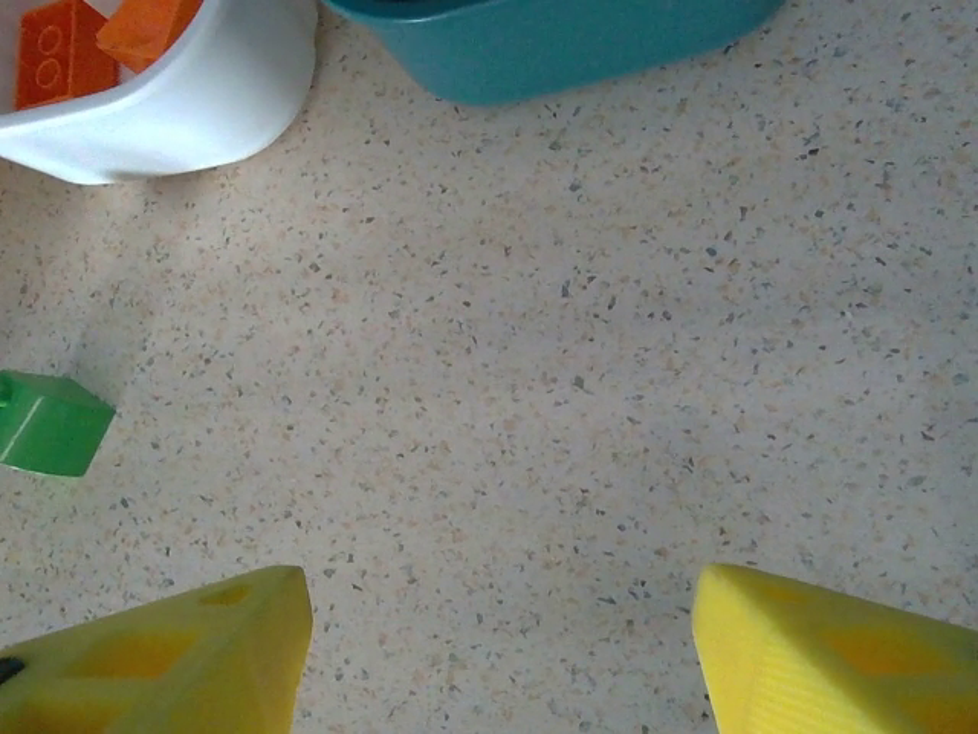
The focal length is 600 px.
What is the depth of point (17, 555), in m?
0.253
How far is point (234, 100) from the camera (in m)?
0.206
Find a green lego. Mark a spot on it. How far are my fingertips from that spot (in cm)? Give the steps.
Where the fingertips would meet: at (500, 595), depth: about 9.3 cm
Green lego: at (54, 424), depth: about 23.2 cm
Forward = object depth - fingertip depth = 23.2 - 9.3 = 13.9 cm
Right of the fingertips: about -17.3 cm
Down from the fingertips: about -1.5 cm
Total distance = sqrt(forward^2 + right^2 + down^2) = sqrt(13.9^2 + (-17.3)^2 + (-1.5)^2) = 22.2 cm
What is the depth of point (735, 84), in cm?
19.5
